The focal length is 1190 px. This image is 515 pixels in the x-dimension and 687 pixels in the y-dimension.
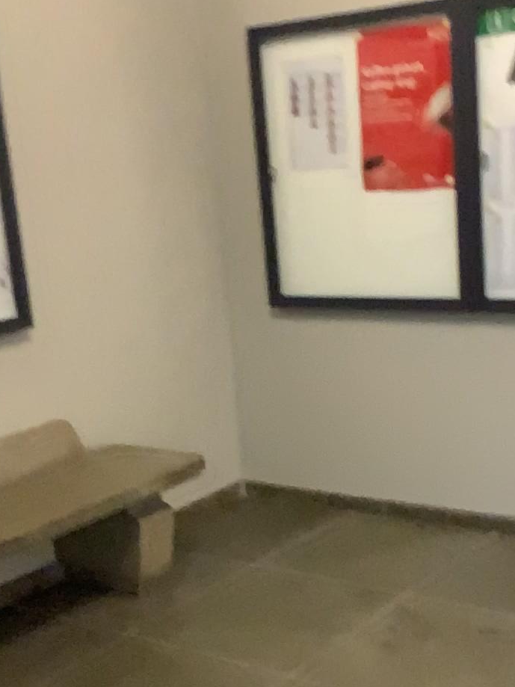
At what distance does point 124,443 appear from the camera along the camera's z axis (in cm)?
479

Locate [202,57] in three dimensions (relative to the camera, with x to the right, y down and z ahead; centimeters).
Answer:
(-22, -118, 500)

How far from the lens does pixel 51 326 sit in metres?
4.50

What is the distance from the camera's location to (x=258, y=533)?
15.8ft

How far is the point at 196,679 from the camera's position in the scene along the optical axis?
11.7ft

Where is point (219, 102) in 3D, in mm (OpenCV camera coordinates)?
(-156, -1007, 5037)

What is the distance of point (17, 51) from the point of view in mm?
4319

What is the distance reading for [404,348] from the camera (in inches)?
186

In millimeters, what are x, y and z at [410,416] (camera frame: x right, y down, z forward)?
(616, 292, 4761)

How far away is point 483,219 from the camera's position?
4.37m

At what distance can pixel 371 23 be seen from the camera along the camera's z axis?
4.55 meters

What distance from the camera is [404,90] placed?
14.8 feet
